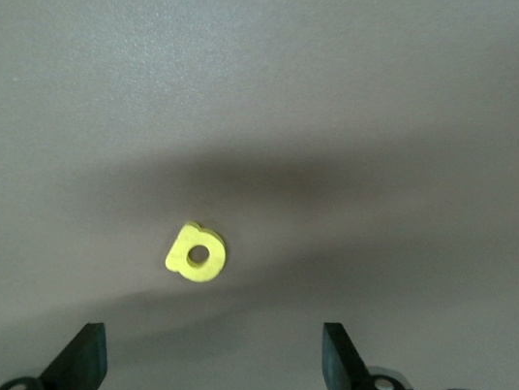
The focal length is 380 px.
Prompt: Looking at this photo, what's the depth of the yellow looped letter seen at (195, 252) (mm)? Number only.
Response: 182

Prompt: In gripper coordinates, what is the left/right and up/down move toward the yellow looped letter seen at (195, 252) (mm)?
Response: 11 left / 30 up

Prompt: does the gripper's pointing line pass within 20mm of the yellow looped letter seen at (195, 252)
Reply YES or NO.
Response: NO

